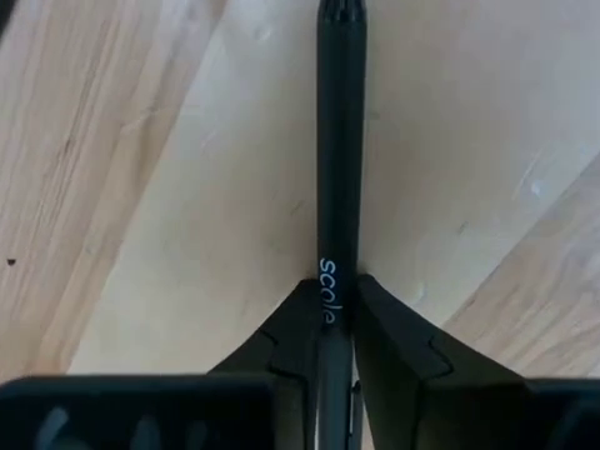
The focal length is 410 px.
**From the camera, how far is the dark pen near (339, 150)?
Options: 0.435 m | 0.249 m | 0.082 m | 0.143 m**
0.082 m

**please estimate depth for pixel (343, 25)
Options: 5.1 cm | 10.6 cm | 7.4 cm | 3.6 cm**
7.4 cm

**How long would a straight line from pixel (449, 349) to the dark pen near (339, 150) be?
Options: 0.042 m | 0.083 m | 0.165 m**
0.042 m

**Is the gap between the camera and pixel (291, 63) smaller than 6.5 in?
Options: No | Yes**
Yes

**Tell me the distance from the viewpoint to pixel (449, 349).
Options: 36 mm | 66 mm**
66 mm

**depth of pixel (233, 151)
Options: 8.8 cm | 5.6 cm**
8.8 cm

